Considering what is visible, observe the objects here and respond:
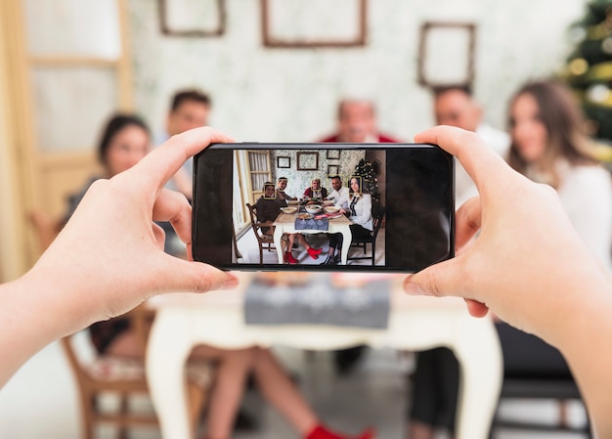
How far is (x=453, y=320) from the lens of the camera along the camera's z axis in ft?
5.14

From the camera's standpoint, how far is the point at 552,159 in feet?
6.61

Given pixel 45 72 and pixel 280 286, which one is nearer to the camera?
pixel 280 286

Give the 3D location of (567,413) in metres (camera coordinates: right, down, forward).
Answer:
(1.02, 0.76, 2.18)

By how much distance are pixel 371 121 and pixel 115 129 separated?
1.37 meters

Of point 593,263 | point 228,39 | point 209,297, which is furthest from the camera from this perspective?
point 228,39

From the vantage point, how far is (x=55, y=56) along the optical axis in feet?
11.0

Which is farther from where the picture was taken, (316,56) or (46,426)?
(316,56)

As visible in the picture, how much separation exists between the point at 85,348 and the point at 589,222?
2.46m

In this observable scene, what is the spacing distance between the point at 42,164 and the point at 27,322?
301 cm

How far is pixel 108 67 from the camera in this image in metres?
3.73

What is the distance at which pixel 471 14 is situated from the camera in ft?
12.6

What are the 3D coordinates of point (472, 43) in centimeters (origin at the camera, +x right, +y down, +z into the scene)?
(116, -122, 387)

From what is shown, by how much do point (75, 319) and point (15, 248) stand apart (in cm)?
307

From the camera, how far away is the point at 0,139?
3.17 metres

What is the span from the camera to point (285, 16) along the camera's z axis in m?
3.88

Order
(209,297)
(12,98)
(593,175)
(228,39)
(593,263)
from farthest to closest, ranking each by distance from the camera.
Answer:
(228,39), (12,98), (593,175), (209,297), (593,263)

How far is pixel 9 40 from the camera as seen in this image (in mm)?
3109

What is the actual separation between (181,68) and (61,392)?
2409 mm

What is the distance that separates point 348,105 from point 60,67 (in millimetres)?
1820

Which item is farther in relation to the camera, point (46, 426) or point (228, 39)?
point (228, 39)

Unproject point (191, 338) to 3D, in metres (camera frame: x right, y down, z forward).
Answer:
(-0.33, 0.35, 1.62)

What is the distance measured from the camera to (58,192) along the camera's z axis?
135 inches
